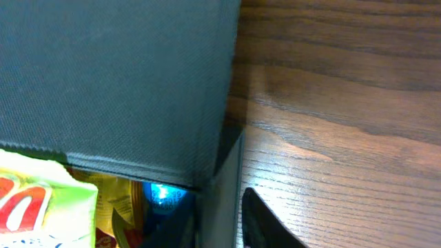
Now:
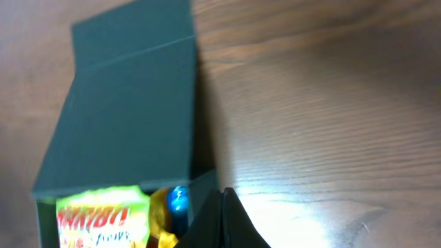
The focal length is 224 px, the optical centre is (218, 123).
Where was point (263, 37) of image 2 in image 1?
[378, 124]
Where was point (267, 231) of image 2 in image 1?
out of view
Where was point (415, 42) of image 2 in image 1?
out of view
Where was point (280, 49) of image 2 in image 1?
[399, 161]
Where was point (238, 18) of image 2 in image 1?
[342, 61]
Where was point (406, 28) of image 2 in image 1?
out of view
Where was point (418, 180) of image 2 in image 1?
out of view
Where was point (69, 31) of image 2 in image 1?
out of view
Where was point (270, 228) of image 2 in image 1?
out of view
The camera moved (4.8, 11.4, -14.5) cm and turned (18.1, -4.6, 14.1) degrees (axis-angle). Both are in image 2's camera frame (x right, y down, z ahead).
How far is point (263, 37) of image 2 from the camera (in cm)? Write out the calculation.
Match in image 1: (378, 124)
Lens distortion: small
Without the rotation = (378, 124) rotated by (-18.1, 4.6, -14.1) degrees = (415, 153)
Disparity in x = 415 - 263 = 152 px
Pixels from centre = 415 - 218 = 197 px
Depth = (focal length × move right - pixels from centre × move ahead) / disparity = (224 × 4.8 - 197 × (-14.5)) / 152 = (1075.2 - (-2856.5)) / 152 = 3931.7 / 152 = 25.9 cm
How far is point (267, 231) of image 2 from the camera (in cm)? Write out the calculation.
Match in image 1: out of view, so can't triangulate
Estimated depth ≈ 25.5 cm
